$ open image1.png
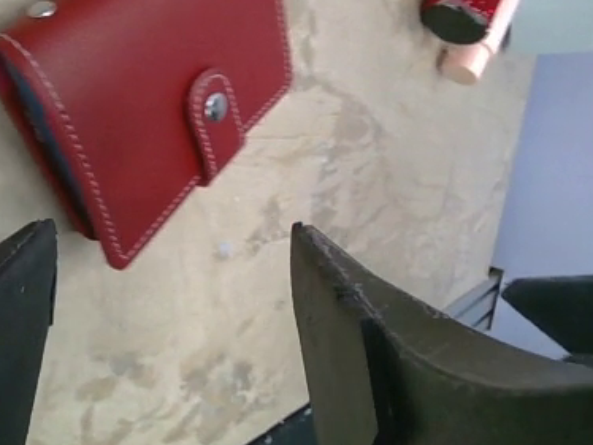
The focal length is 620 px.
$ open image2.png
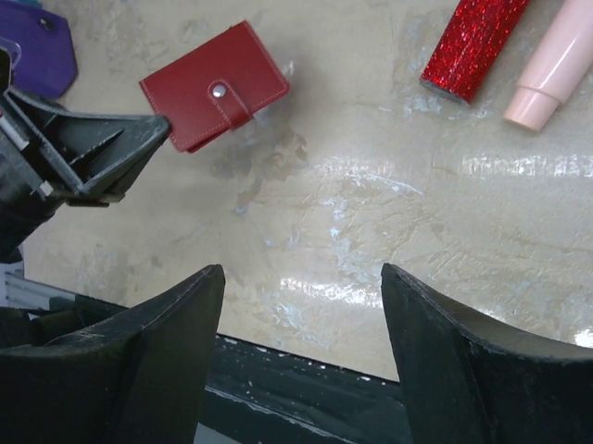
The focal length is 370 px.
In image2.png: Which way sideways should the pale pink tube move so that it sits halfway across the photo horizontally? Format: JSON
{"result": "left"}
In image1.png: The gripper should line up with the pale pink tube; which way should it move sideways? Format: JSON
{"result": "right"}
